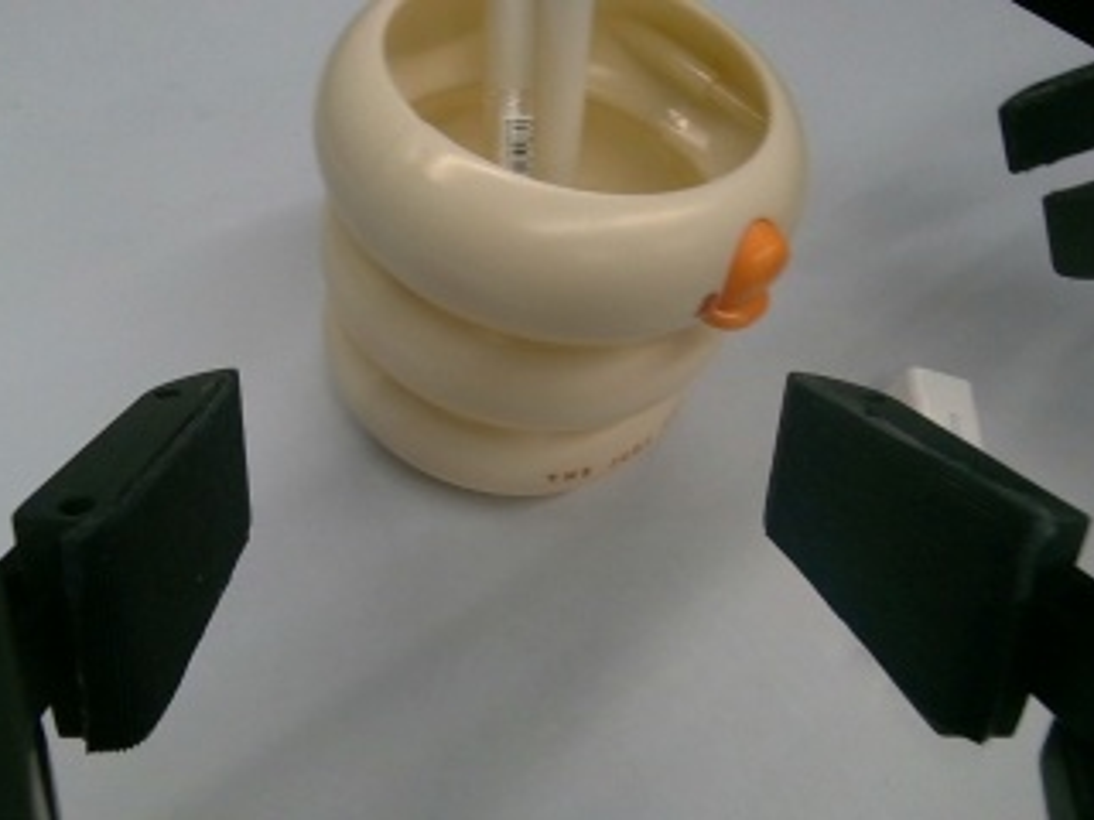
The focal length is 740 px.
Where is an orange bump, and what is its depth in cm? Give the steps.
Pixel: (729, 312)
Endpoints: (723, 325), (778, 230)
Apparent size = sqrt((778 - 723)^2 + (325 - 230)^2) = 110 px
True size: about 1.9 cm
Depth = focal length * true size / apparent size = 740 * 1.9 / 110 = 12.8 cm
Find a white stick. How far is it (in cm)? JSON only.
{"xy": [558, 141], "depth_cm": 18.0}
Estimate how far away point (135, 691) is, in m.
0.073
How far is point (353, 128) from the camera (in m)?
0.135
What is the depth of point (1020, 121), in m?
0.218
